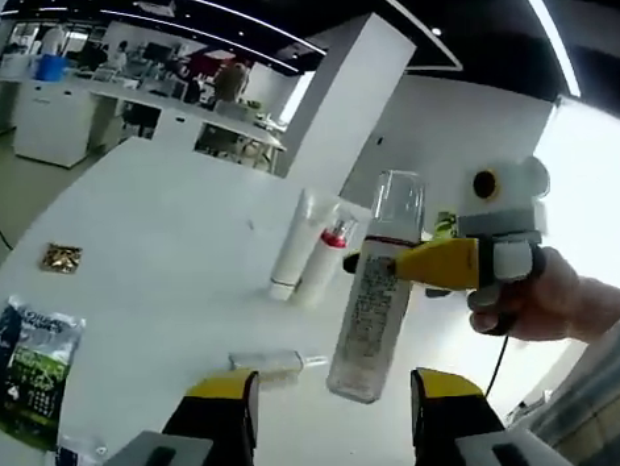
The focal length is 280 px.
What distance is the surface at (540, 103) from the camera at in m?
1.82 metres
What distance is the surface at (406, 224) from the camera at in m?
0.13 metres
What distance is the surface at (319, 273) from the camera at in m?
0.42 metres
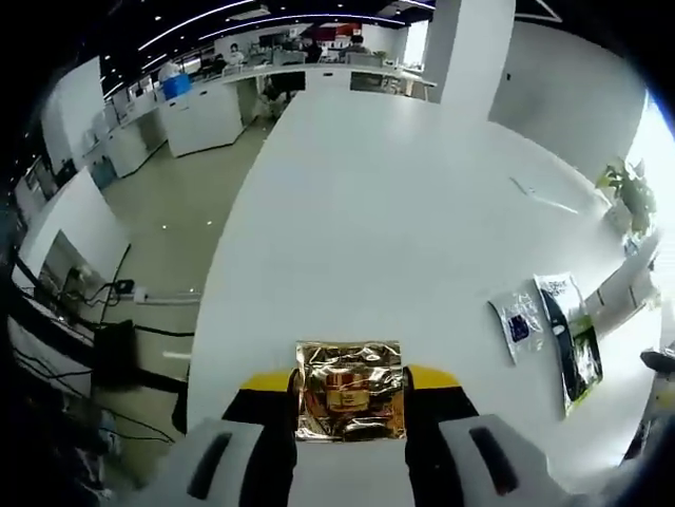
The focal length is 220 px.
What distance is the white table at pixel (401, 211) from the camera at in m?
0.21 metres
What distance is the gold foil sachet at pixel (350, 389) from the camera at in m?
0.10 metres
What distance is the surface at (268, 252) from the camera at in m?
0.17 metres
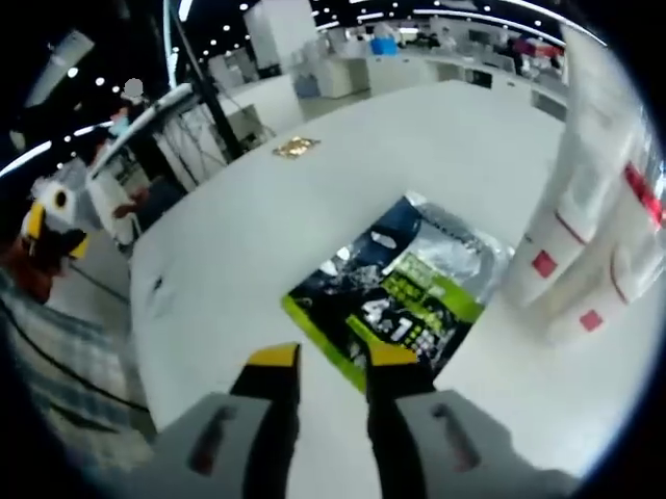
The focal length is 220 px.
What distance is the green-and-black foil pouch at pixel (401, 296) from the camera at in m?
0.15 metres
What distance is the white tabletop at pixel (416, 166) from the camera at in m?
0.24 metres
What distance is the small gold-brown packet at pixel (296, 147) from the camera at in m?
0.33 metres
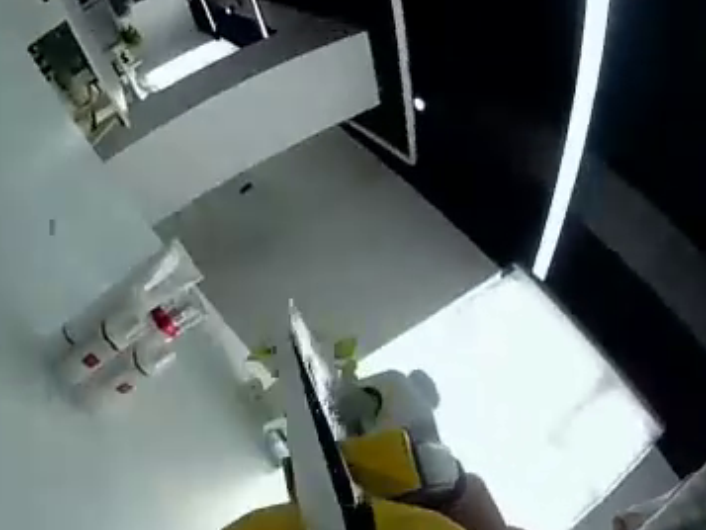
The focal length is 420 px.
What distance is the surface at (20, 455) from the camera at in m?
0.21 metres
What distance is the surface at (143, 485) from the camera at in m?
0.36 metres
What distance is the surface at (325, 86) from the camera at in m?
2.91 metres
